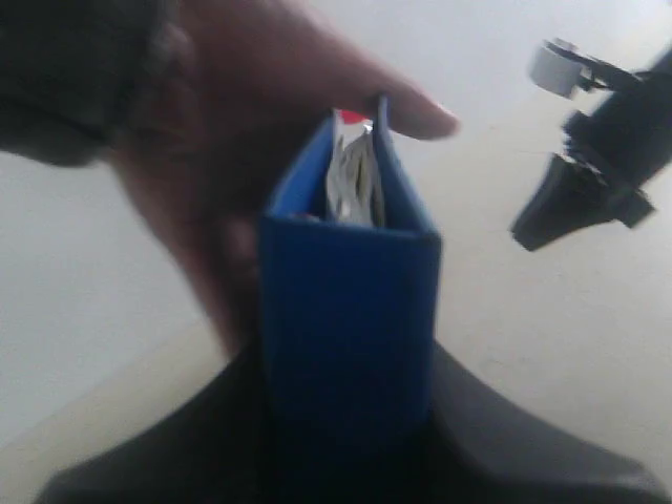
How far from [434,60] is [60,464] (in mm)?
759

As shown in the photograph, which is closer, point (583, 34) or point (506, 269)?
point (506, 269)

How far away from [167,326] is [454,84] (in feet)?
2.06

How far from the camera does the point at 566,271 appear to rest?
64.3cm

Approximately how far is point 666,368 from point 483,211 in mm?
378

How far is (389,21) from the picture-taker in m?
0.77

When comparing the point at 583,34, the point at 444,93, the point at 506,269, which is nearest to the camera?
the point at 506,269

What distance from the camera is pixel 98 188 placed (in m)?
0.56

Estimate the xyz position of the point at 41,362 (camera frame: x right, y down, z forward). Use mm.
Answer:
(-322, 148, 575)

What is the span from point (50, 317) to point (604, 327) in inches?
23.24

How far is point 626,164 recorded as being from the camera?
39.8cm

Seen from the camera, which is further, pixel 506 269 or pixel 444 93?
pixel 444 93

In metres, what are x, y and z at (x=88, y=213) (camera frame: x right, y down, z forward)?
(-0.263, -0.016, 0.559)

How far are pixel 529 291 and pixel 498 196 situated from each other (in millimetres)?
273

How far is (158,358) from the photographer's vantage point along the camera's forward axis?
2.073 feet

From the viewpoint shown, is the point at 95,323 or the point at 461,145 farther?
the point at 461,145

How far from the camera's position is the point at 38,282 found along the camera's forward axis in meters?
0.55

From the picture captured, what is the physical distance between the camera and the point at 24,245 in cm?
52.5

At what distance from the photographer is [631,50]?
4.615 ft

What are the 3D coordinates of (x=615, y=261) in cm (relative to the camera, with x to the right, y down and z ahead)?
(34.7, 4.1, 64.3)

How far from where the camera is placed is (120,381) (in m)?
0.61

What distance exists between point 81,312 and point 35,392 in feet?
0.32

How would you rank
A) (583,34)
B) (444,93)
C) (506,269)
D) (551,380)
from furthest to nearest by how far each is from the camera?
1. (583,34)
2. (444,93)
3. (506,269)
4. (551,380)
